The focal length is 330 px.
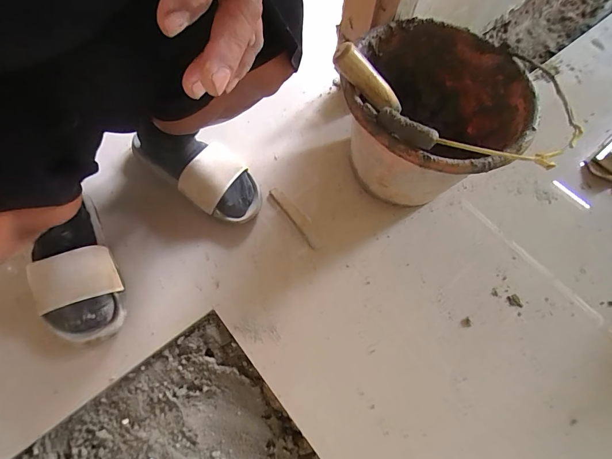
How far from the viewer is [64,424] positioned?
1.458 feet

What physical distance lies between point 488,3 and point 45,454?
1066 millimetres

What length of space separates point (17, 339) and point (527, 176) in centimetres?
89.5

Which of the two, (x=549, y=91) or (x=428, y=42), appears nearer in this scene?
(x=428, y=42)

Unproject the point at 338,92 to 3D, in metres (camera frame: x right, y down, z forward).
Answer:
(0.070, -0.292, 0.712)

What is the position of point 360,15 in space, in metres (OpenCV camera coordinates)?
(0.092, -0.360, 0.559)

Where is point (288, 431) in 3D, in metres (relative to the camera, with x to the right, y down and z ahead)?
(-0.025, 0.284, 0.469)

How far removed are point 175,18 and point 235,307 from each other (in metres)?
0.422

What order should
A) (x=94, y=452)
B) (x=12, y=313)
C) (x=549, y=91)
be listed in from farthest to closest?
1. (x=549, y=91)
2. (x=12, y=313)
3. (x=94, y=452)

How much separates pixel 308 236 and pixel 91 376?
373 mm

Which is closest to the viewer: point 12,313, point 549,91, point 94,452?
point 94,452

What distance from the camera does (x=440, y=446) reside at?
1.464 feet

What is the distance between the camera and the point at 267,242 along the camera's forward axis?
56.0cm

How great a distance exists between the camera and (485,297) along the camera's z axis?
0.539 m

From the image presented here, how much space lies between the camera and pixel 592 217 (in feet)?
1.977

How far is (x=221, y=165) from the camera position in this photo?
1.874 feet

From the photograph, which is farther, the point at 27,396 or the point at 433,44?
the point at 433,44

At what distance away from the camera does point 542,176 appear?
2.073ft

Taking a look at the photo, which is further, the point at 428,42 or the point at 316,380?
the point at 428,42

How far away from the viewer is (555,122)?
2.255 ft

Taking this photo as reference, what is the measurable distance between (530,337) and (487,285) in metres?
0.094

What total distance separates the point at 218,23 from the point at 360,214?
452 millimetres

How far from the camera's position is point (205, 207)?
0.553 metres
